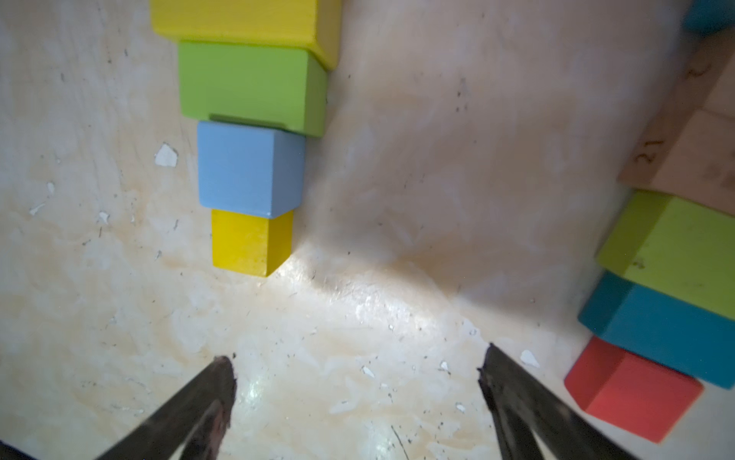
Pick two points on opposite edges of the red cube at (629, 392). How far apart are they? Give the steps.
Physical size ≈ 2.9 cm
Edge pixels: (616, 425), (645, 358)
Size in the image = √((645 − 616)² + (425 − 358)²) = 73 px
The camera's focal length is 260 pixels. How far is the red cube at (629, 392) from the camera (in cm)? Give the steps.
Distance = focal length × physical size / size in the image = 260 × 2.9 / 73 = 10.3 cm
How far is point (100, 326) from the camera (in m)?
0.16
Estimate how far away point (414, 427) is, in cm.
14.0
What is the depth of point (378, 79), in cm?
10.7
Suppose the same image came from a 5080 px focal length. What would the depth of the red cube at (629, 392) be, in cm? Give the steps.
Distance = focal length × physical size / size in the image = 5080 × 2.9 / 73 = 201.8 cm
